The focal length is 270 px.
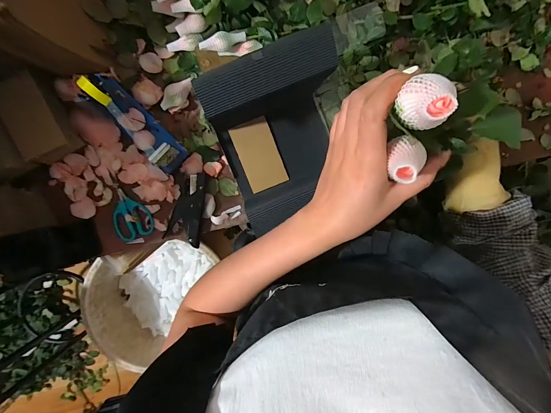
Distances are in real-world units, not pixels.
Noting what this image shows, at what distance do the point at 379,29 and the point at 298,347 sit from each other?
586 millimetres

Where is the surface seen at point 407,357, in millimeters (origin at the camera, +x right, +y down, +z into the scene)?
(89, 102, 185)

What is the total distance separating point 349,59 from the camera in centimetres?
57.7

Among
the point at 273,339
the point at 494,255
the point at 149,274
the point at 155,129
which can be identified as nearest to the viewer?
the point at 273,339

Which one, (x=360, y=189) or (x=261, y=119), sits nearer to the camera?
(x=360, y=189)

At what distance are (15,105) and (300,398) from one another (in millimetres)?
687

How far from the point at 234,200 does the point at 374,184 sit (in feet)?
1.37

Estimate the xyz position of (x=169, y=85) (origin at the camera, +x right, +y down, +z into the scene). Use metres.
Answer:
(-0.208, -0.237, 0.537)

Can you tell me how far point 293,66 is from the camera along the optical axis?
410 millimetres

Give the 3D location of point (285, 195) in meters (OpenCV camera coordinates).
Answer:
(0.017, -0.019, 0.459)

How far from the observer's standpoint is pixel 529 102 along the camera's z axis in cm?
62.6

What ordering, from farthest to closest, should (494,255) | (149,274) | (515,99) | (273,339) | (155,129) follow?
(149,274), (515,99), (155,129), (494,255), (273,339)

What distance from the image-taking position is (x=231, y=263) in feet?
1.13

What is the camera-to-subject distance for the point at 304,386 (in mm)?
185

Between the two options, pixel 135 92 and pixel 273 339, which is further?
pixel 135 92

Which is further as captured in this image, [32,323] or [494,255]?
[32,323]

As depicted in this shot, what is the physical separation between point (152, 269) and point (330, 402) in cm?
117.3

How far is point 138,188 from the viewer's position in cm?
56.6

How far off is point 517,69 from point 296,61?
1.861 ft

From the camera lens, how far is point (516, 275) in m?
0.33

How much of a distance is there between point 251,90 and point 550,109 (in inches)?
27.77

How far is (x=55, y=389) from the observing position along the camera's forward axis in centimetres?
136.5

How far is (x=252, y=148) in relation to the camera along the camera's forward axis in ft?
1.83
